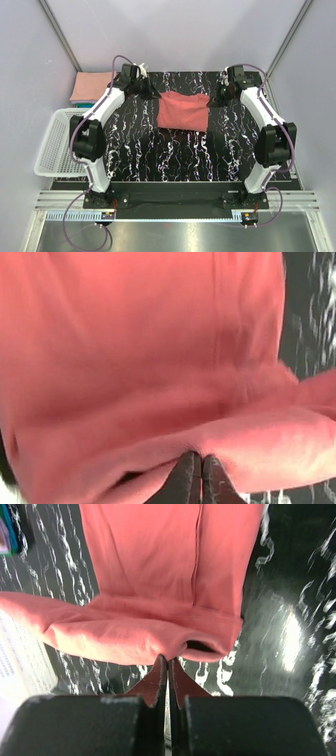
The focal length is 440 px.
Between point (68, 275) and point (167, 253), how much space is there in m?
0.080

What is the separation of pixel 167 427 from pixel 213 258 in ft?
0.468

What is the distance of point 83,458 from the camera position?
282mm

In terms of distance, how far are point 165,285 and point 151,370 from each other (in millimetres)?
64

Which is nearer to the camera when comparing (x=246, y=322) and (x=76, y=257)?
(x=76, y=257)

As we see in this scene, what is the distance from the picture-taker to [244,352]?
38.1 centimetres

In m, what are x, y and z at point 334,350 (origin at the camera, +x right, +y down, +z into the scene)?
(0.188, -0.032, 0.488)

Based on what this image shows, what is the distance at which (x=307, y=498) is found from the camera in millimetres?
492

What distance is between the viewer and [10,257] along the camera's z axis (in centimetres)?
27.1

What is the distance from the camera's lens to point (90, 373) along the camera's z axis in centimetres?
30.6

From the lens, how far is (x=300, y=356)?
1.482ft

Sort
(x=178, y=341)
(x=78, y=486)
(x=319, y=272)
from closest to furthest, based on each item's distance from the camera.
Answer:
(x=78, y=486)
(x=178, y=341)
(x=319, y=272)

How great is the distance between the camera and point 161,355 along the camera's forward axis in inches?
13.34

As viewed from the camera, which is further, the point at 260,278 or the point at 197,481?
the point at 260,278

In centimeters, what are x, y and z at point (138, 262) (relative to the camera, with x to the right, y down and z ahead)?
(-2.0, -8.1, 32.3)

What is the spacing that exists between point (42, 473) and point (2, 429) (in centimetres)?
3.6

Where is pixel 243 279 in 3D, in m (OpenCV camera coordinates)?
(0.065, -0.084, 0.382)

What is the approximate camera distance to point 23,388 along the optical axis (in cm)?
27.9

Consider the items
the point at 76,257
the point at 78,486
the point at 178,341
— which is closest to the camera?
the point at 78,486

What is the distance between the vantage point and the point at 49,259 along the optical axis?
28.5cm

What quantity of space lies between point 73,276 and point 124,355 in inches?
2.50

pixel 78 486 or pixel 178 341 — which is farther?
pixel 178 341

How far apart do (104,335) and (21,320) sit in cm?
5.6
